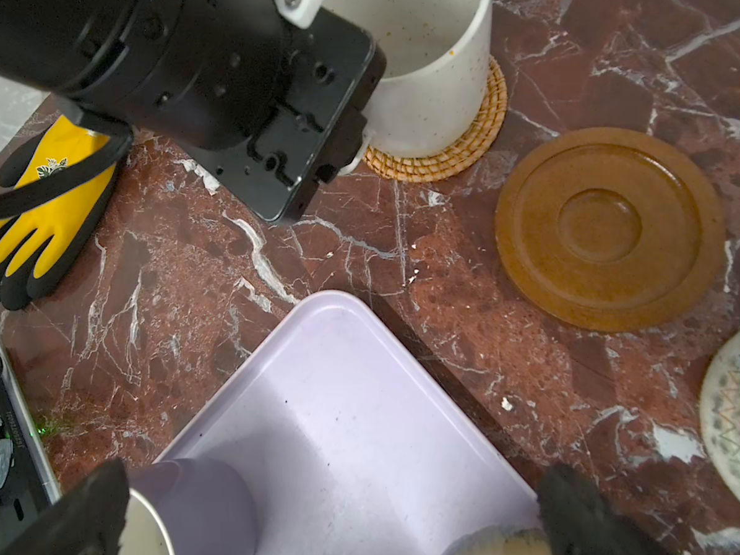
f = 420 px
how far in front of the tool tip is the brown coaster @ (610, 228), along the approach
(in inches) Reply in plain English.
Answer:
Looking down the gripper's axis, the fingertips are behind the brown coaster @ (610, 228) by 6.0 in.
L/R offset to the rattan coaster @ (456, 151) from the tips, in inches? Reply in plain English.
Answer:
With respect to the gripper tips, the lateral displacement of the rattan coaster @ (456, 151) is 3.2 in to the right.
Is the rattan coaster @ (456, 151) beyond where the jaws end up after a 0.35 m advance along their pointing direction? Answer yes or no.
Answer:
no
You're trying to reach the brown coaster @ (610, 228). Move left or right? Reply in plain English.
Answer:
To line up with the brown coaster @ (610, 228), the gripper must shift right.
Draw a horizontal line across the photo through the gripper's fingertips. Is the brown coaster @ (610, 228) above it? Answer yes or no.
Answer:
Yes.
